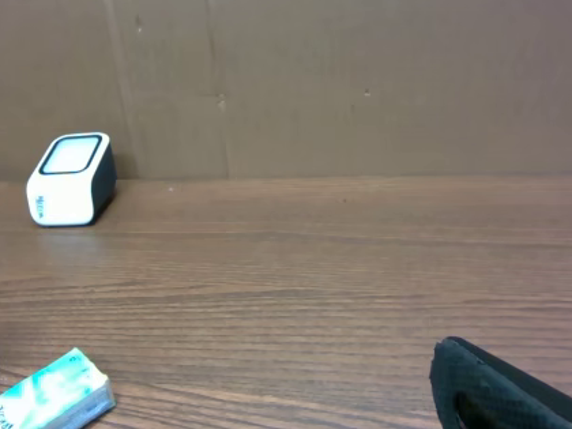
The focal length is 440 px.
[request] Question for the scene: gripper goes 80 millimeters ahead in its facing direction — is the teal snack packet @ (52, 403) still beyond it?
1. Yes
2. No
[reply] 1. Yes
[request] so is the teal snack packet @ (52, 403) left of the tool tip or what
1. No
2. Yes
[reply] 2. Yes
